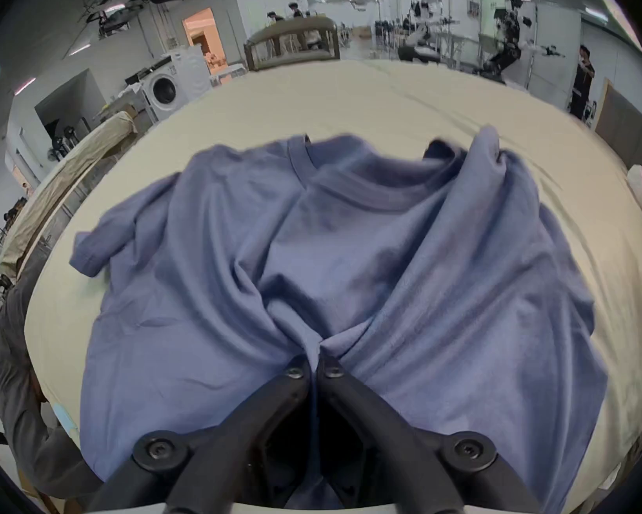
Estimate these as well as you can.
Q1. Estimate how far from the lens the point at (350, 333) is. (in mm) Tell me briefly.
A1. Roughly 112 mm.

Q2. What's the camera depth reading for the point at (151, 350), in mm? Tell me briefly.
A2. Maybe 119 mm.

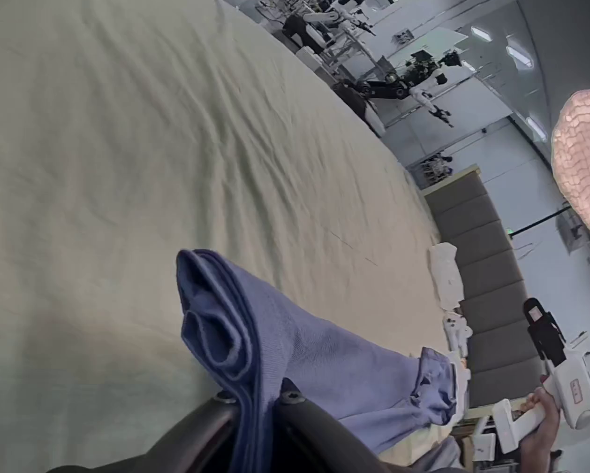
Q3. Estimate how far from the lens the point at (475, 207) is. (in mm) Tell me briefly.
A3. Roughly 1173 mm.

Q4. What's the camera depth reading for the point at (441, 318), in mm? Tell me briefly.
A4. Maybe 791 mm.

